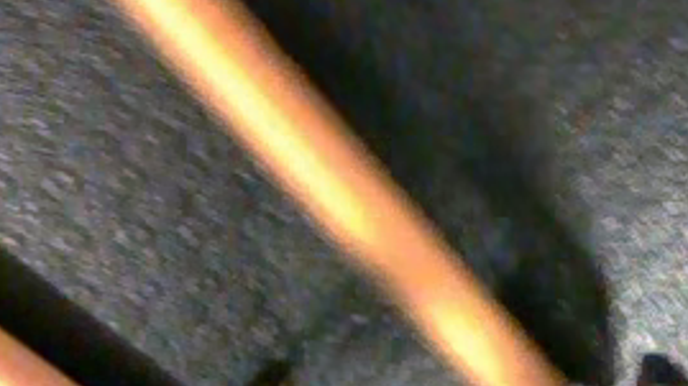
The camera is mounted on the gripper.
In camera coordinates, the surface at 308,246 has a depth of 9.6 centimeters.
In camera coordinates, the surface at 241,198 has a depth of 9.4 centimeters.
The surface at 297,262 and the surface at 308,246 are 0.2 centimeters apart.
